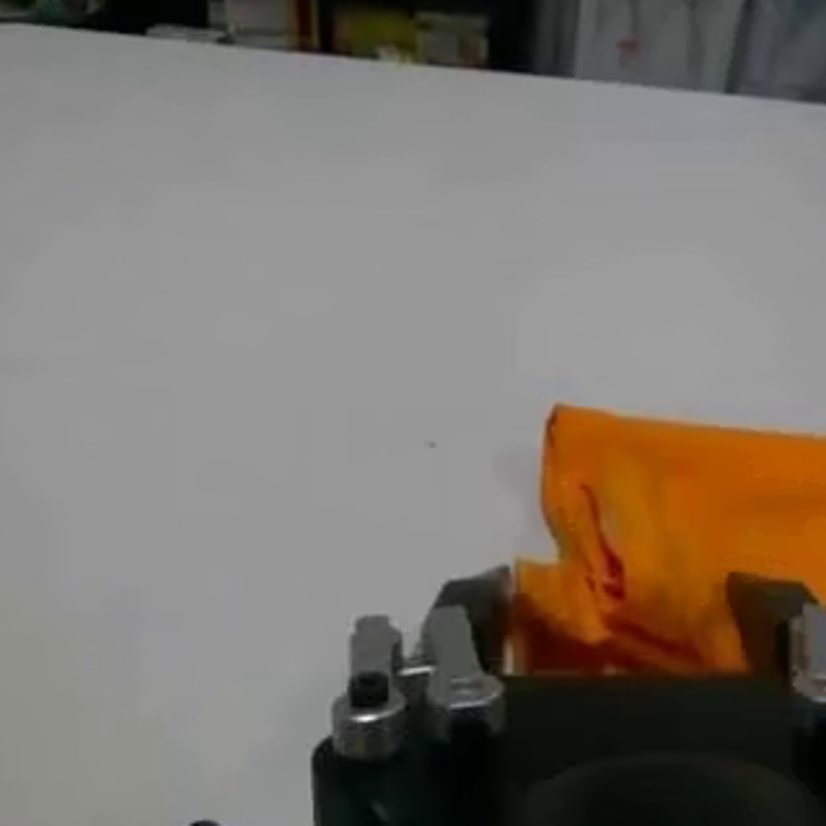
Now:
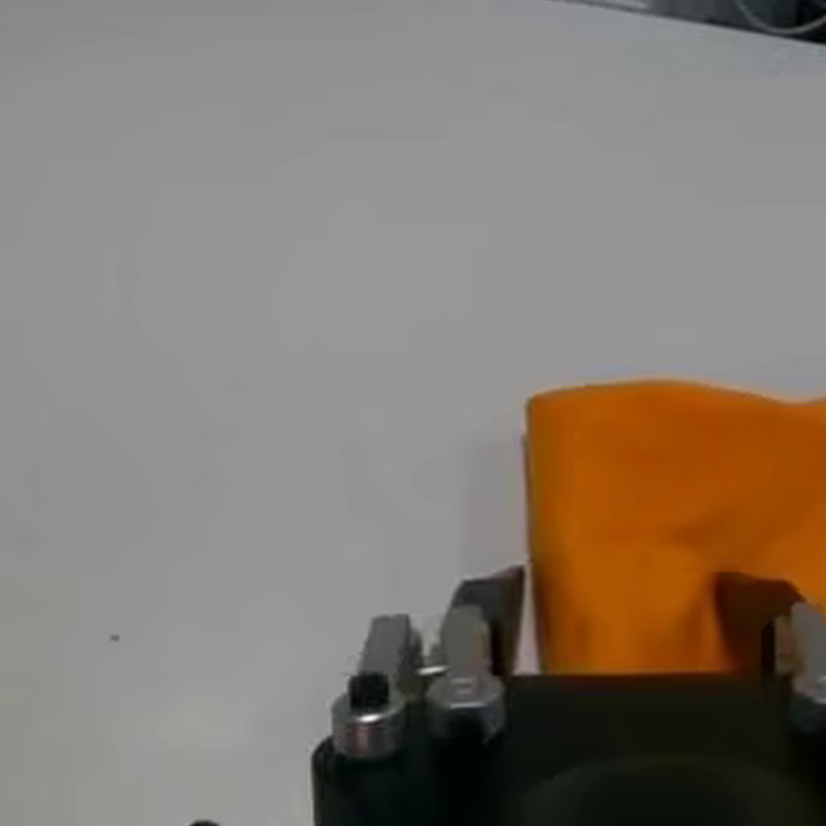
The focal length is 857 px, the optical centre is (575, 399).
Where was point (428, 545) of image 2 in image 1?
[54, 434]
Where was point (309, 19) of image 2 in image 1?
[216, 88]
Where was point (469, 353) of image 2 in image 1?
[196, 306]
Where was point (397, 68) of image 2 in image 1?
[274, 118]
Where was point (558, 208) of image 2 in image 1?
[360, 209]
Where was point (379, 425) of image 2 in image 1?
[72, 351]
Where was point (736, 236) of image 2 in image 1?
[537, 231]
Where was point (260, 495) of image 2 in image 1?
out of view
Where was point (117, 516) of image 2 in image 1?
out of view
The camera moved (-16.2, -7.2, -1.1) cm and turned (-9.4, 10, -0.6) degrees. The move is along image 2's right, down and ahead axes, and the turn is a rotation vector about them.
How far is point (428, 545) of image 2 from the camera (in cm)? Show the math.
Match in image 1: (54, 434)
Lens distortion: small
Corrected for the turn = (54, 434) rotated by (9.4, -10, 0.6) degrees = (-183, 280)
Disparity in x = -183 - 428 = -611 px
Pixels from centre = -183 - 575 = -758 px
Depth = (focal length * move right - pixels from centre * move ahead) / disparity = (857 * (-16.2) - (-758) * (-1.1)) / (-611) = (-13883.4 - 833.8) / (-611) = -14717.2 / (-611) = 24.1 cm
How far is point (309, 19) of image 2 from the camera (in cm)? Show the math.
Match in image 1: (216, 88)
Lens distortion: small
Corrected for the turn = (216, 88) rotated by (9.4, -10, 0.6) degrees = (-12, -131)
Disparity in x = -12 - 309 = -321 px
Pixels from centre = -12 - 575 = -587 px
Depth = (focal length * move right - pixels from centre * move ahead) / disparity = (857 * (-16.2) - (-587) * (-1.1)) / (-321) = (-13883.4 - 645.7) / (-321) = -14529.1 / (-321) = 45.3 cm
